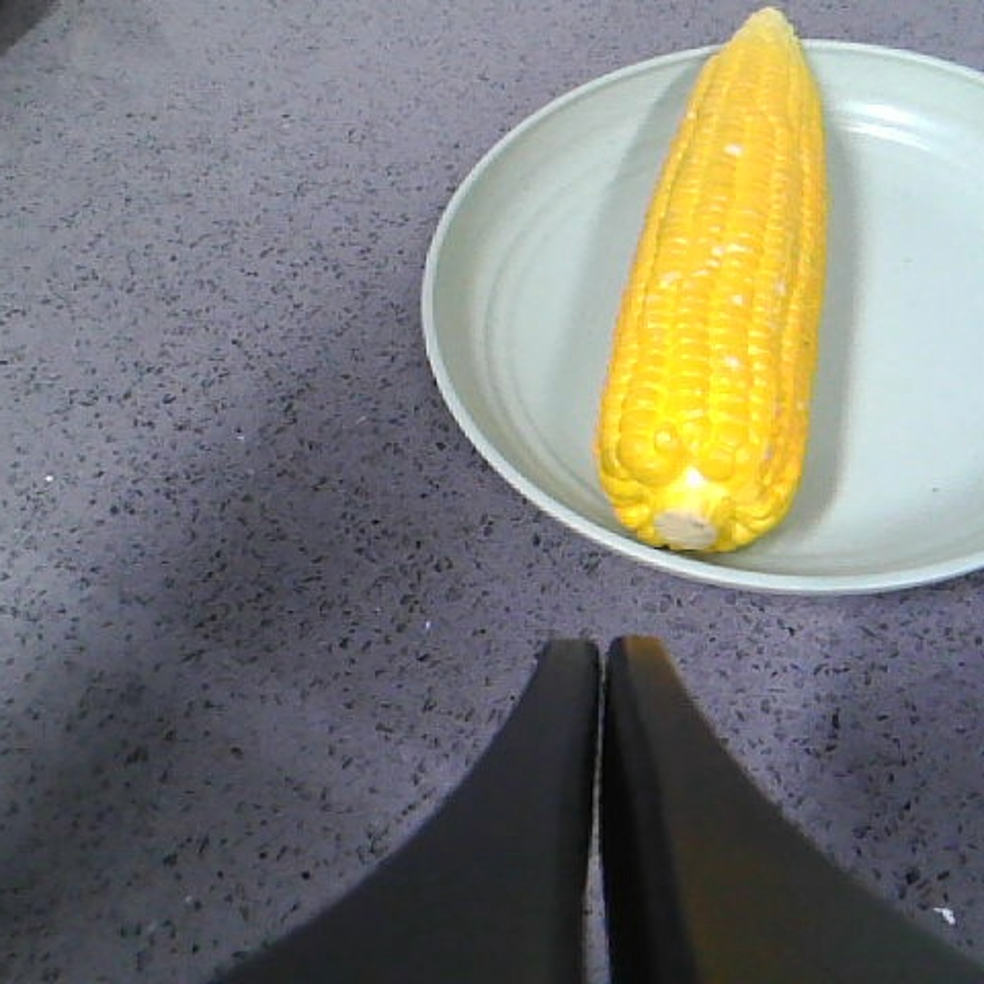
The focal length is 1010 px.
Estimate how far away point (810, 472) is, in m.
0.25
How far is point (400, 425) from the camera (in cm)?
27.3
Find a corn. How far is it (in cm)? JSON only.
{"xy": [702, 429], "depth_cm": 21.3}
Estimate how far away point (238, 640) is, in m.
0.24
